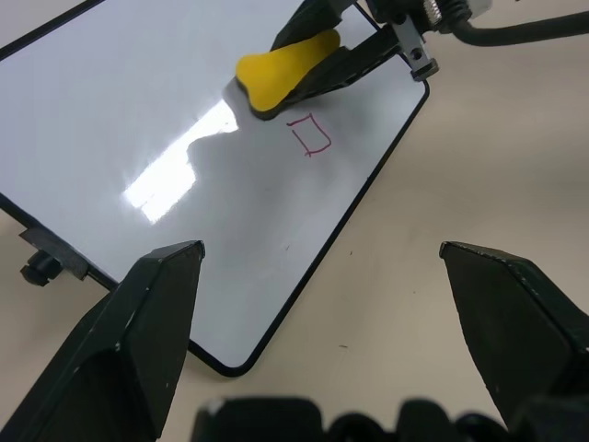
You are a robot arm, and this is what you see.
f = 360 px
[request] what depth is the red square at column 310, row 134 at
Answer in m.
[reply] 0.232
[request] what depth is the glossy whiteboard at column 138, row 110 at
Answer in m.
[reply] 0.189
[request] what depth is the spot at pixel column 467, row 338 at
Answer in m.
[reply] 0.090
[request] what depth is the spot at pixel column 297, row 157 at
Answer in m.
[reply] 0.224
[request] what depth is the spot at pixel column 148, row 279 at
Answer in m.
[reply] 0.070
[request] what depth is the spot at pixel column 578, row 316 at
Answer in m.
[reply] 0.063
